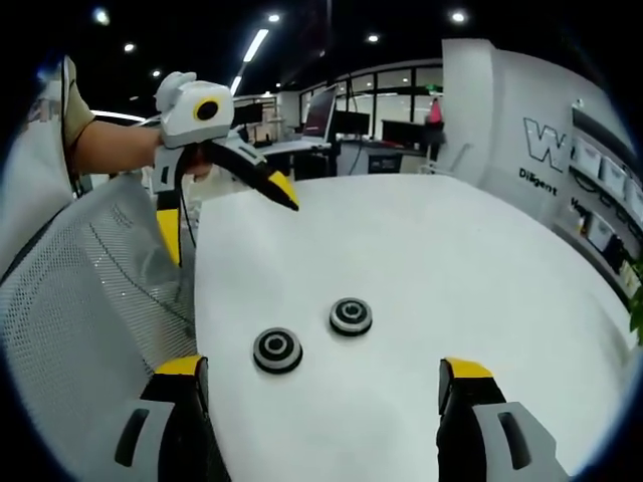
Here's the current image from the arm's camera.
distance from camera to the surface at (189, 114) ... 13cm
depth gap the surface at (264, 327) vs the surface at (330, 371) ... 4cm
sensor-to-surface at (434, 314) distance ... 22cm
camera range to the surface at (222, 203) ... 49cm
